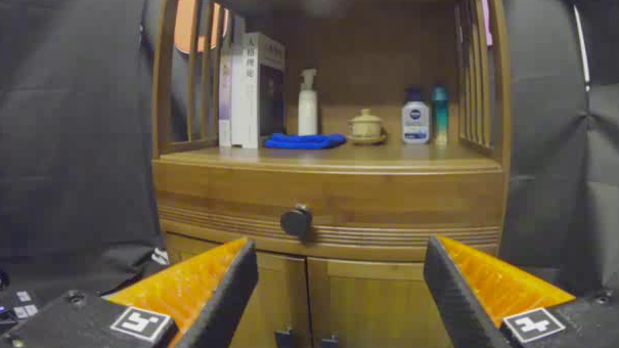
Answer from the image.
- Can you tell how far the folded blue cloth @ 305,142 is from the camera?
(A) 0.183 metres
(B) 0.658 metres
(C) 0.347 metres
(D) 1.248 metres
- B
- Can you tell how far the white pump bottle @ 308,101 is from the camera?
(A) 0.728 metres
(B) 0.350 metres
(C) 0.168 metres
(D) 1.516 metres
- A
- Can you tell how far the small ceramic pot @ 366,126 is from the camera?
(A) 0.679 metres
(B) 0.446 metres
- A
